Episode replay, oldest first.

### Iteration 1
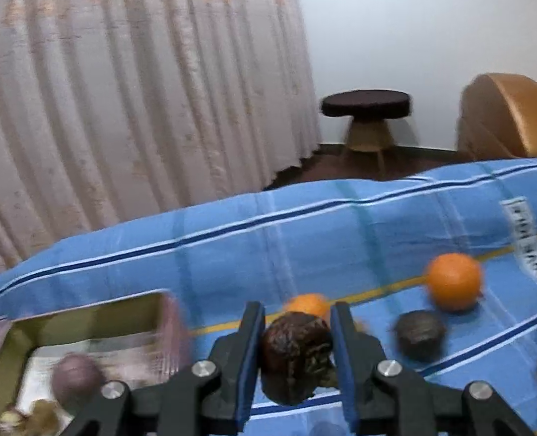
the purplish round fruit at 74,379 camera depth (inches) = 5.9
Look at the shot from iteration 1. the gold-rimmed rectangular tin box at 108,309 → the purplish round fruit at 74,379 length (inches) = 2.9
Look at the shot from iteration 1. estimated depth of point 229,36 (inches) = 55.6

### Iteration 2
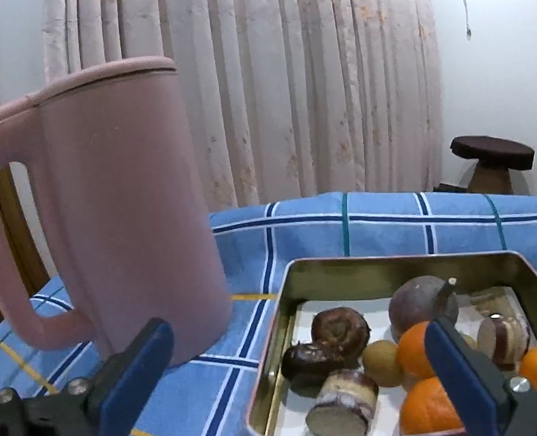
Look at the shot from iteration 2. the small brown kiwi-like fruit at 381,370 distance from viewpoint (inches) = 6.0
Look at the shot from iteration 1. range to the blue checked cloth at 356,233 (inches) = 9.2
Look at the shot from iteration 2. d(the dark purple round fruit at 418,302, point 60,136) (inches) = 9.4
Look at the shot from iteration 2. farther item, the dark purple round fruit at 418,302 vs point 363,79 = point 363,79
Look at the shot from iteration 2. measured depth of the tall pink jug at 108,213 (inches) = 6.5
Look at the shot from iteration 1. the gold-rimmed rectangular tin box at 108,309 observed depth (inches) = 8.6
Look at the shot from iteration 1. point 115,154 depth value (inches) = 39.9
